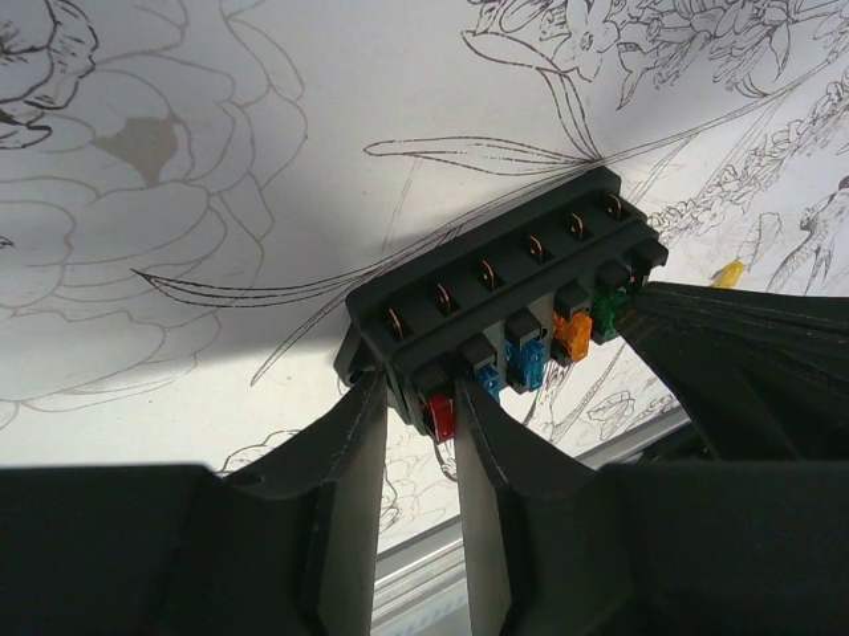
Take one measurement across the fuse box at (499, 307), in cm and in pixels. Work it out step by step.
Real size ≈ 5.0 cm
Edge pixels: (459, 236), (541, 381)
Size in the image = sqrt((541 - 459)^2 + (381 - 236)^2) = 167 px
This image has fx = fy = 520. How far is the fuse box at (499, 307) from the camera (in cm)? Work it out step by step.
Distance = focal length * real size / size in the image = 520 * 5.0 / 167 = 15.6 cm
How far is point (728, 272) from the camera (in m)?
0.272
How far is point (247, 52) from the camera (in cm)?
9.3
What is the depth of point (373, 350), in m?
0.141
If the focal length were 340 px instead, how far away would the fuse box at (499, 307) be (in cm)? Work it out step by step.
Distance = focal length * real size / size in the image = 340 * 5.0 / 167 = 10.2 cm
